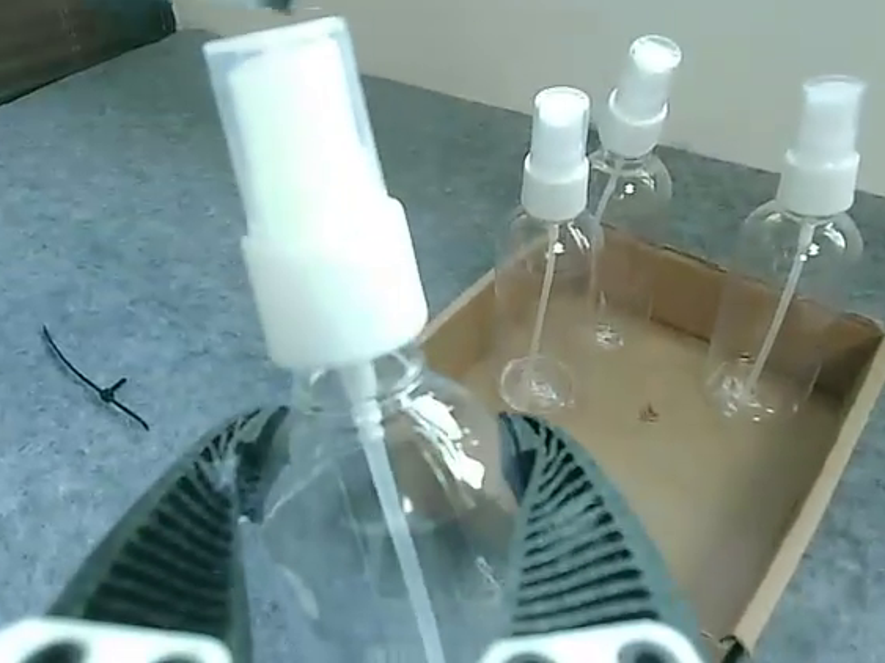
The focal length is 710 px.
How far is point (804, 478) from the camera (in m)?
0.274
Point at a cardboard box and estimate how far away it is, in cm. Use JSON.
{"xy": [731, 494], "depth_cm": 27.2}
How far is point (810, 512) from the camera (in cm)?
22.1
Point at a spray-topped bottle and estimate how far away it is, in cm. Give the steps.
Position in the image: (549, 245)
Endpoints: (497, 243), (595, 256)
Apparent span = √((595 - 497)² + (256 - 243)²) = 99 px
True span ≈ 3.7 cm
Depth = focal length × true span / apparent span = 710 × 3.7 / 99 = 26.5 cm
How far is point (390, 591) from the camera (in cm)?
10.8
